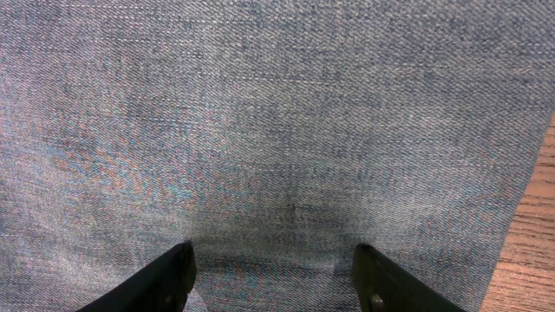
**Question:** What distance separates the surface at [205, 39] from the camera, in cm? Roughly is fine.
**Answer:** 9 cm

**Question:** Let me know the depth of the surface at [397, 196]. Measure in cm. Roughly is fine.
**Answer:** 9 cm

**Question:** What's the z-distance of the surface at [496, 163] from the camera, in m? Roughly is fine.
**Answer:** 0.09 m

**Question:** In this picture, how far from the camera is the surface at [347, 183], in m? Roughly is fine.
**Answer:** 0.10 m

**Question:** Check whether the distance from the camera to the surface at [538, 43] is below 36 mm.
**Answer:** No

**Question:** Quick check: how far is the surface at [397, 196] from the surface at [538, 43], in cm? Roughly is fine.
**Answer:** 6 cm

